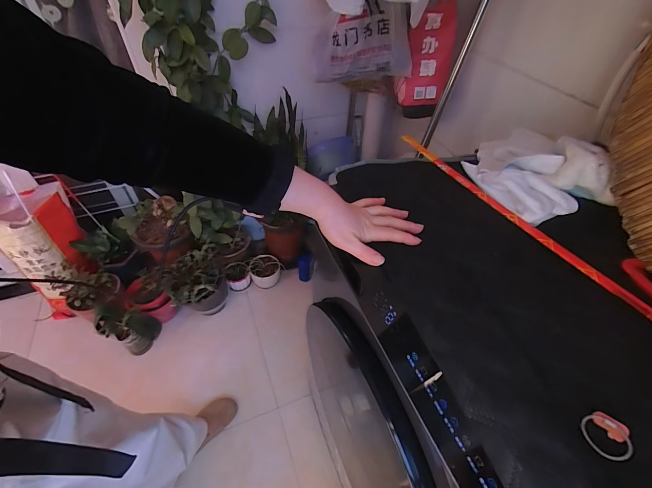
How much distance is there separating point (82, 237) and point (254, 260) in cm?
63.3

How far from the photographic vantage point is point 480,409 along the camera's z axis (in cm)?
27.8

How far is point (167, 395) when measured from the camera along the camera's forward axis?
1.085 m

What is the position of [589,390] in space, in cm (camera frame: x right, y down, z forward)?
(26.4, 14.8, 31.1)

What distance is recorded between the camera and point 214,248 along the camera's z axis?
1.210 metres

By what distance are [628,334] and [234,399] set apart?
1075 millimetres

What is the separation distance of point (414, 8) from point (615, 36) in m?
0.653

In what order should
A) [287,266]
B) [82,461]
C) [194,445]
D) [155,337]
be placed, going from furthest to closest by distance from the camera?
[287,266]
[155,337]
[194,445]
[82,461]

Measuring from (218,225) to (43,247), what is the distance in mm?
551

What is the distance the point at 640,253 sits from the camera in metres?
0.416

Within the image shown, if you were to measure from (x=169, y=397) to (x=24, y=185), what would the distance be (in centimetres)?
88.8

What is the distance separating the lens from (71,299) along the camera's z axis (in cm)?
106.5

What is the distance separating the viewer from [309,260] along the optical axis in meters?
1.308

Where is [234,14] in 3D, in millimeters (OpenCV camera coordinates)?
(-269, -680, 916)

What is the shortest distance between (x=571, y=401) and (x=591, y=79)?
40.58 inches

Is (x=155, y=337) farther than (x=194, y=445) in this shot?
Yes

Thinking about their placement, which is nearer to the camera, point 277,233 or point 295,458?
point 295,458

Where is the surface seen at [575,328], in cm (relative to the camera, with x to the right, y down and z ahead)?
(28.6, 9.7, 35.5)

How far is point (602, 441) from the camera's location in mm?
273

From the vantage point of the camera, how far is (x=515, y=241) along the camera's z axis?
438 mm

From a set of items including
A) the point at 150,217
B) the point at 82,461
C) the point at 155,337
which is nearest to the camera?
the point at 82,461

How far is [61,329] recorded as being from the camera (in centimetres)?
117.8

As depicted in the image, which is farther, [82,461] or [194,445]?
[194,445]
